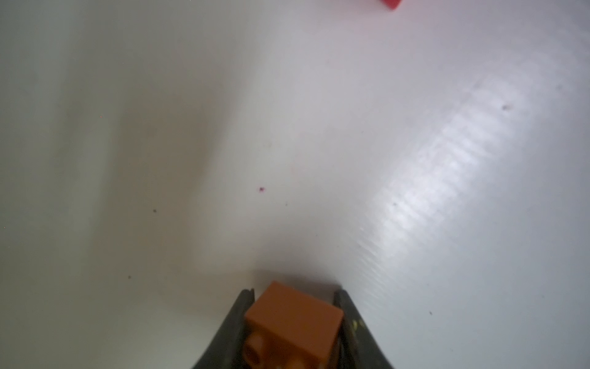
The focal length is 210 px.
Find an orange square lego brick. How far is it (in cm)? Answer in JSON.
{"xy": [293, 323], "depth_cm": 6.9}
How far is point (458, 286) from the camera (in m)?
0.084
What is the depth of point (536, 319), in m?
0.083
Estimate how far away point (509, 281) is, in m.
0.080
